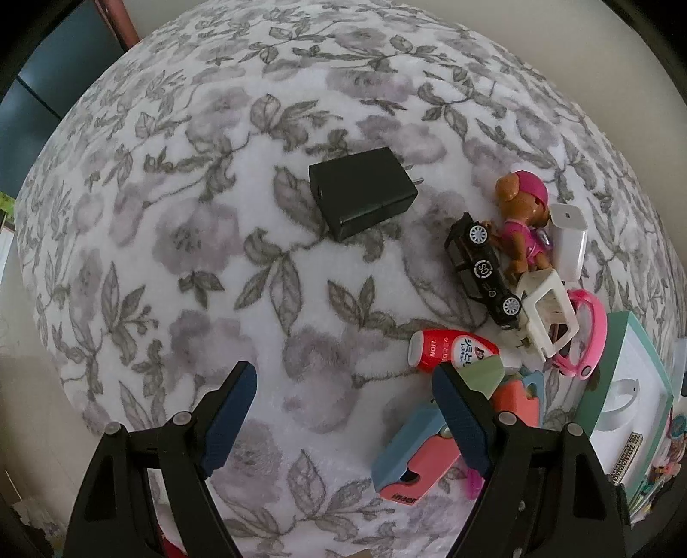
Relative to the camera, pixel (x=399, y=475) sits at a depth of 11.8 centimetres.
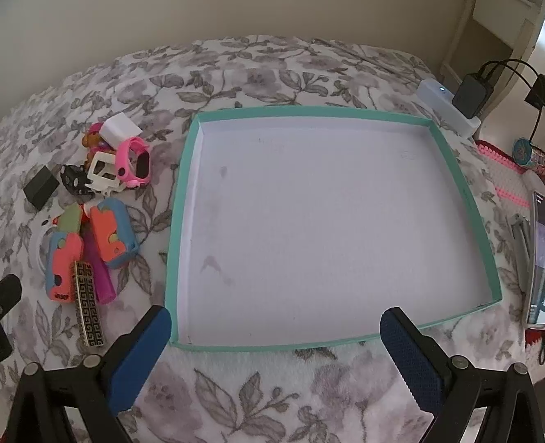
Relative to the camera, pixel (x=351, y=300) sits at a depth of 18.9 centimetres.
